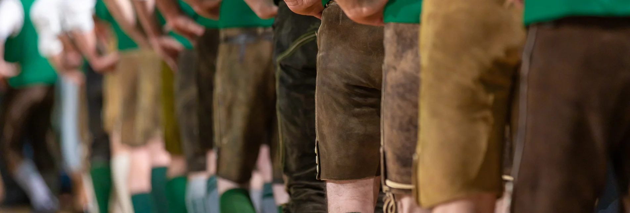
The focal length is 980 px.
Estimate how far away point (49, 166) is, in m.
5.199
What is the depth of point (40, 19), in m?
4.983
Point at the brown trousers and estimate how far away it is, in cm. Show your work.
Location: (244, 102)
Edge pixels: (241, 183), (247, 29)
Size in pixels = √((247 - 241)² + (183 - 29)²) = 154 px
True size ≈ 55.0 cm
Distance = focal length × true size / size in pixels = 980 × 55.0 / 154 = 350.0 cm
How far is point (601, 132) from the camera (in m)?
2.265
